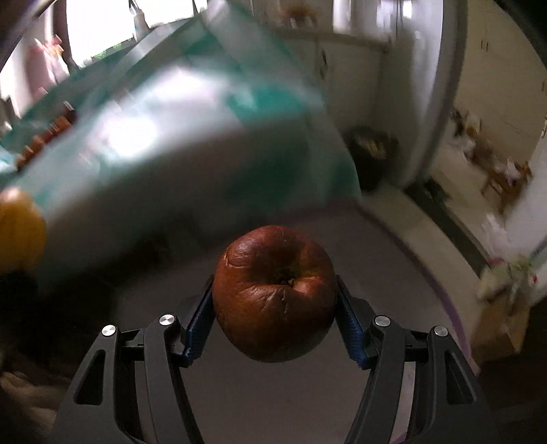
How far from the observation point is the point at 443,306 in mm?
164

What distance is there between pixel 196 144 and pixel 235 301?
100 mm

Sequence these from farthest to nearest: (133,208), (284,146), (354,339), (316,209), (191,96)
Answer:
(316,209) > (191,96) > (284,146) > (133,208) > (354,339)

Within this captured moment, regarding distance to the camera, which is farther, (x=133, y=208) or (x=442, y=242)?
(x=442, y=242)

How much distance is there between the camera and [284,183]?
0.177 m

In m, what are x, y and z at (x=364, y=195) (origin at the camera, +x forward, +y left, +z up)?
(1.038, -0.481, 0.164)

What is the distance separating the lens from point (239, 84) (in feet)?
0.582

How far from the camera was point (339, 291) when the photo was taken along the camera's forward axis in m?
0.097

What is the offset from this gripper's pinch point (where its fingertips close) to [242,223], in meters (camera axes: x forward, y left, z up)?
(0.080, 0.033, 0.039)

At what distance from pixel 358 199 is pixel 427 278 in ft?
0.470

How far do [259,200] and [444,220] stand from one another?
1262 mm

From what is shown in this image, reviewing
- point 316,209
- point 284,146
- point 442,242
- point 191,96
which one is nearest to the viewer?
point 284,146

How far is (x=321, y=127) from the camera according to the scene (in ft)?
0.505

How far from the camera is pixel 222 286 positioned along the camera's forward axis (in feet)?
0.282

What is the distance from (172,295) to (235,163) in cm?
17.2

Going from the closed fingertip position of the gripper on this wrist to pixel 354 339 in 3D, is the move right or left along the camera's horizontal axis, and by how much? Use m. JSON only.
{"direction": "right", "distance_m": 0.030}

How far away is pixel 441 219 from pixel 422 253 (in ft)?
1.151

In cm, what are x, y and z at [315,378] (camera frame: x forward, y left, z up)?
(18.8, -4.6, -17.1)

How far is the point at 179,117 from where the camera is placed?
0.469 feet

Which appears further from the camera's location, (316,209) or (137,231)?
(316,209)

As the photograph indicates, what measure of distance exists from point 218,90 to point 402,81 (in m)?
1.085

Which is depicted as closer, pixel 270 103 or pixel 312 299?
pixel 312 299

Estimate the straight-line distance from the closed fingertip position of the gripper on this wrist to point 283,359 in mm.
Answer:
51

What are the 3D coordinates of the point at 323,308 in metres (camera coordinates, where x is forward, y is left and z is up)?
(0.083, -0.021, -0.035)

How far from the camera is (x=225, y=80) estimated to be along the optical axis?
0.188 meters

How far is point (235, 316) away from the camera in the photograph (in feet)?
0.256

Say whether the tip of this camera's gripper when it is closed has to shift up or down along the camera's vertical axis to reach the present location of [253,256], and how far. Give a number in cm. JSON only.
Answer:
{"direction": "up", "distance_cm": 2.4}
